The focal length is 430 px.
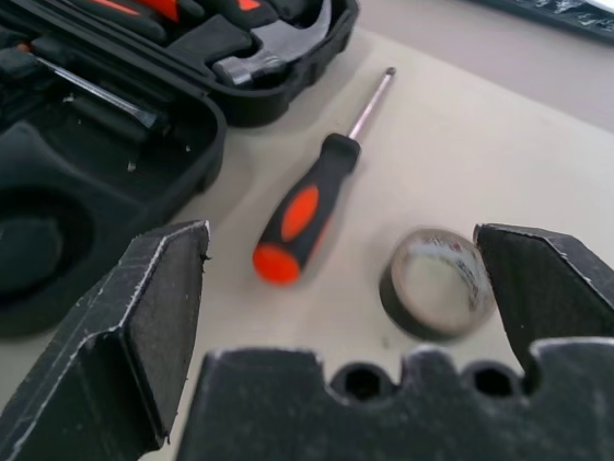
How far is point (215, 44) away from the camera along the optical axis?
0.25 metres

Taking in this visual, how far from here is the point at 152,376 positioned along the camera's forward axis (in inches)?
2.59

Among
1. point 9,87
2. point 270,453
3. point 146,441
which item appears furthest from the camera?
point 9,87

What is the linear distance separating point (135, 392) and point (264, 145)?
19.4 cm

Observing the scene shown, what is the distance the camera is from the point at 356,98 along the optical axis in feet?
0.92

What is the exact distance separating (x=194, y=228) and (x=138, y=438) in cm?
4.2

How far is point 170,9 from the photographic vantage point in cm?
26.0

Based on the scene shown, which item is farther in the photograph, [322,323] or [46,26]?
[46,26]

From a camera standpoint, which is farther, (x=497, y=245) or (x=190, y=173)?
(x=190, y=173)

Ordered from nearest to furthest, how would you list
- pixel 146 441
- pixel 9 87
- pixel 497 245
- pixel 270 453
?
pixel 270 453, pixel 146 441, pixel 497 245, pixel 9 87

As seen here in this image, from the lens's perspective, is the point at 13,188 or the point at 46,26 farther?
the point at 46,26

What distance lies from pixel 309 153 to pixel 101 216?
0.12 m

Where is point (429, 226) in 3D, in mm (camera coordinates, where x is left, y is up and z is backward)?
(-66, 3, -230)

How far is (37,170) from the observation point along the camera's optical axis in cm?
18.0

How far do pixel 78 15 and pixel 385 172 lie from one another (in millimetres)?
190

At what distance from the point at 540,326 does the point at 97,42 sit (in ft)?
0.79

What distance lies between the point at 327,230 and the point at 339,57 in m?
0.15

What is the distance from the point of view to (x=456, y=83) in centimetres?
30.4

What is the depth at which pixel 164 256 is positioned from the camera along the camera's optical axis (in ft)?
0.24

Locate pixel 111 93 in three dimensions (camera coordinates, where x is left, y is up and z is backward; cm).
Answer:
(10.0, 7.0, -21.9)

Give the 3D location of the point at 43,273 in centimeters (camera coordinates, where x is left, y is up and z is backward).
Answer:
(10.1, -1.6, -16.6)

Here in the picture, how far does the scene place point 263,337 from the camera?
7.23 inches

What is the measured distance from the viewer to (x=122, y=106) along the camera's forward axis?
216 mm
